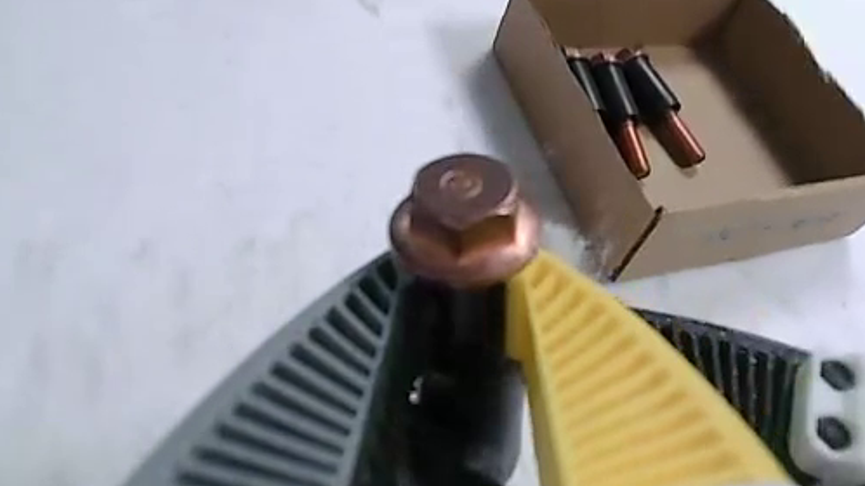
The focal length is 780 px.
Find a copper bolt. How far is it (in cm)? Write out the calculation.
Pixel: (462, 229)
Edge pixels: (464, 155), (464, 287)
Size in the image = 287 - 155 = 132 px
Real size: about 1.9 cm
Distance = focal length * real size / size in the image = 780 * 1.9 / 132 = 11.2 cm
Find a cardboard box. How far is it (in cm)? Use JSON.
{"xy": [798, 170], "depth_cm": 41.8}
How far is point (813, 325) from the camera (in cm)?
34.7
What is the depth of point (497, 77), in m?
0.400
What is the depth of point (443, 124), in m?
0.366
